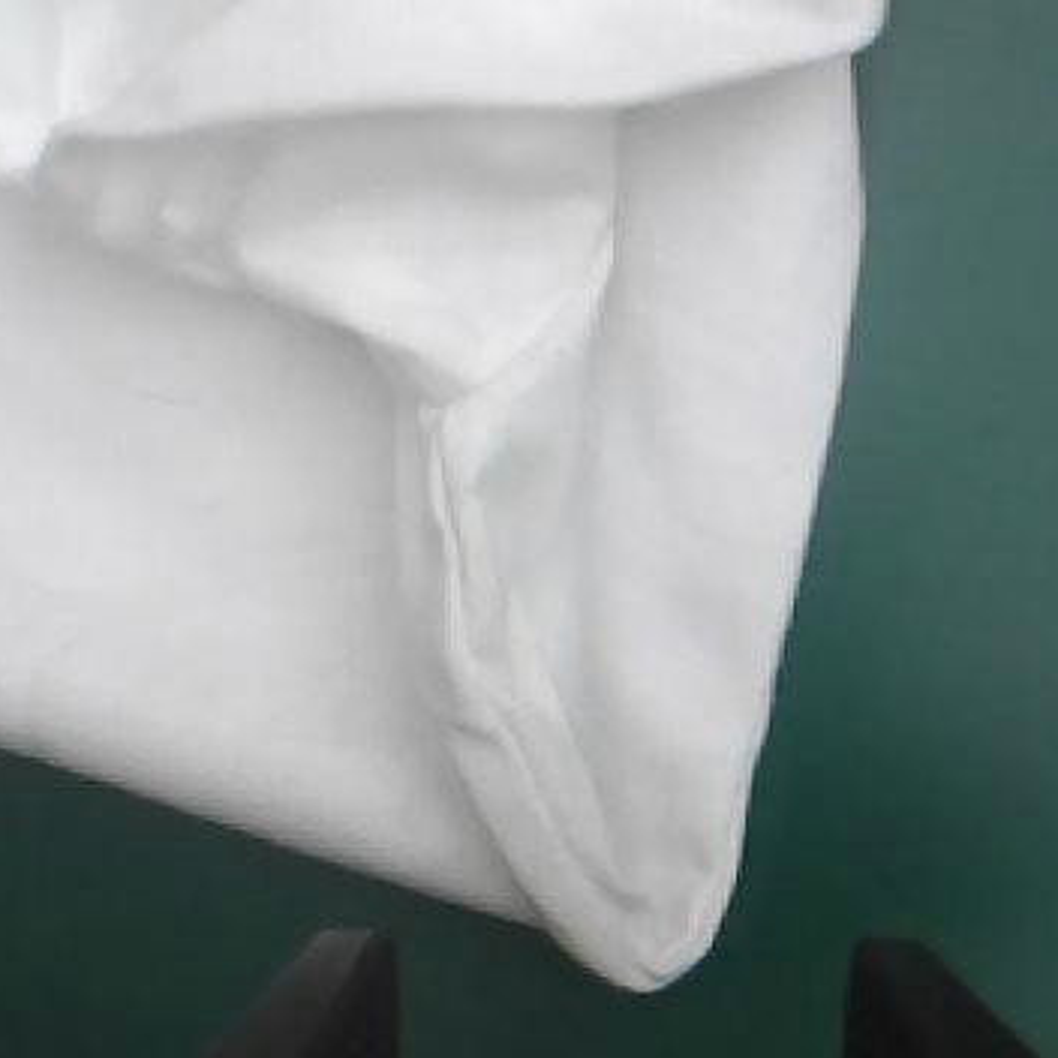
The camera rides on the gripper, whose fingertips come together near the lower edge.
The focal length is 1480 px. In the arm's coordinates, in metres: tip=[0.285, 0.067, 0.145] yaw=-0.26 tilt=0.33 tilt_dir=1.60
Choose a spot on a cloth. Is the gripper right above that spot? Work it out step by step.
Cloth: at (302, 452)
Where the gripper would land: (656, 904)
Gap right in the picture ~ -0.046 m
Gap up in the picture ~ 0.053 m
Picture right, in the arm's axes = (cos(yaw), sin(yaw)) = (cos(-0.26), sin(-0.26)) = (0.966, -0.257)
Picture up, in the arm's axes = (-sin(yaw), cos(yaw)) = (0.257, 0.966)
Move = gap right * picture right + gap up * picture up = -0.046 * (0.966, -0.257) + 0.053 * (0.257, 0.966) = (-0.031, 0.063) m
Goal = tip + move = (0.285, 0.067) + (-0.031, 0.063) = (0.254, 0.130) m
Length of the move = sqrt((-0.031)**2 + 0.063**2) = 0.070 m
Lined up (within 0.02 m)? 0.070 >= 0.02, so no
